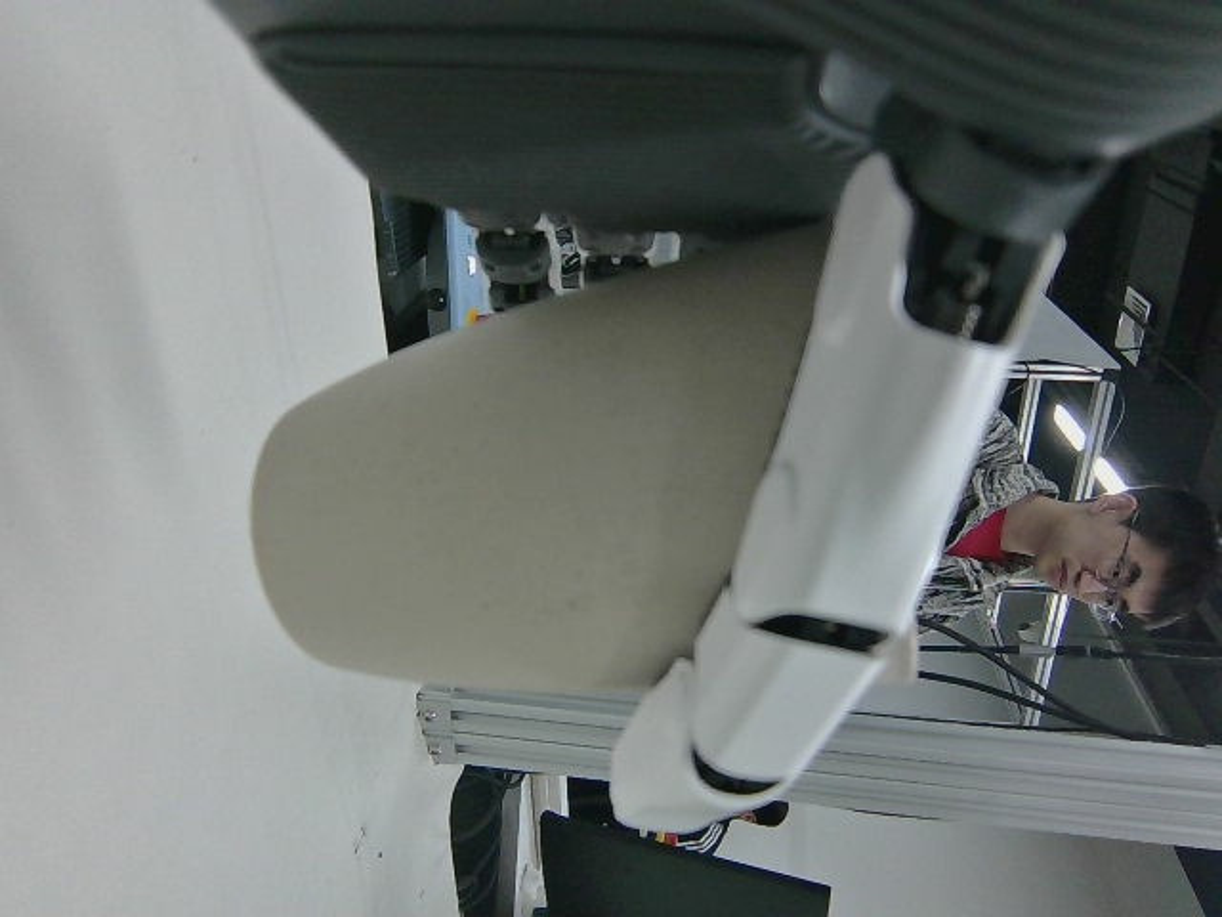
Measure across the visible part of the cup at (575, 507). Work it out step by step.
Actual span ≈ 5.8 cm
Opposite edges: (517, 310), (629, 687)
Span in pixels = √((629 − 517)² + (687 − 310)²) = 393 px
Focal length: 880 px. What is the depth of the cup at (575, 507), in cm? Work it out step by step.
Depth = focal length × actual span / span in pixels = 880 × 5.8 / 393 = 13.0 cm
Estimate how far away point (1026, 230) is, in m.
0.074
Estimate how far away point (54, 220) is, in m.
0.300
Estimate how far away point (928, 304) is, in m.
0.077
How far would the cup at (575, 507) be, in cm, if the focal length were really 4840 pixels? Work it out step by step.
Depth = focal length × actual span / span in pixels = 4840 × 5.8 / 393 = 71.4 cm
